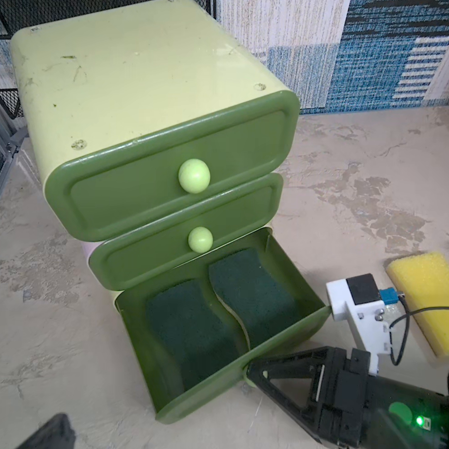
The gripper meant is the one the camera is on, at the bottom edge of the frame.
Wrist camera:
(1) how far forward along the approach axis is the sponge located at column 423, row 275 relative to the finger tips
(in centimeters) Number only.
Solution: 26.7
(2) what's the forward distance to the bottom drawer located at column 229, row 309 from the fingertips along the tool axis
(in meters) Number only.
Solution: 0.231
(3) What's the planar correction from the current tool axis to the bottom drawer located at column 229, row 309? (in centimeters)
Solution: right 0.3, down 12.3
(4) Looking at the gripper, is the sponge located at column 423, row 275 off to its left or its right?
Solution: right
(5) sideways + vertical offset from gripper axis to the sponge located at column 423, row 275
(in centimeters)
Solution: right 24.6, down 10.1
